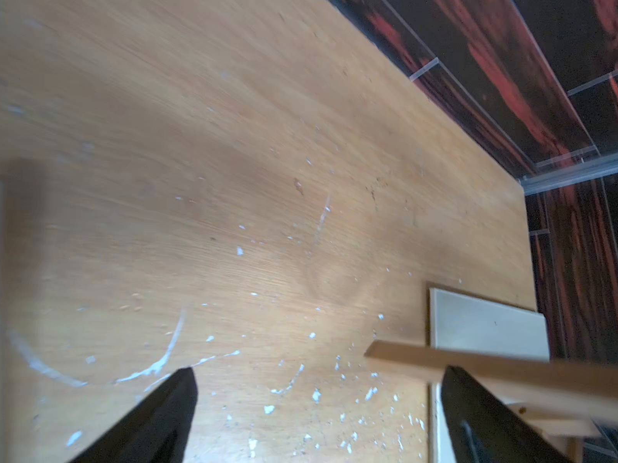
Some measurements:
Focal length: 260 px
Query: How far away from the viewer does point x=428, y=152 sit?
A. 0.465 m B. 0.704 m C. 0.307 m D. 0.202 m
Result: A.
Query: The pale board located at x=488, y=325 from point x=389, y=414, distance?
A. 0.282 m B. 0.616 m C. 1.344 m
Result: A.
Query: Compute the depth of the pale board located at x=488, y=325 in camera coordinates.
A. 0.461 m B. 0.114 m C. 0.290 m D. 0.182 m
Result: A.
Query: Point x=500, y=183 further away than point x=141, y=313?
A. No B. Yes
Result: B.
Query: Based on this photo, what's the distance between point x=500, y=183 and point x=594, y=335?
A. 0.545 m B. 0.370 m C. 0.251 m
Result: B.
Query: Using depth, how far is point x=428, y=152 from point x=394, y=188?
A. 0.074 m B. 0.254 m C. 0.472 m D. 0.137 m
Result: D.
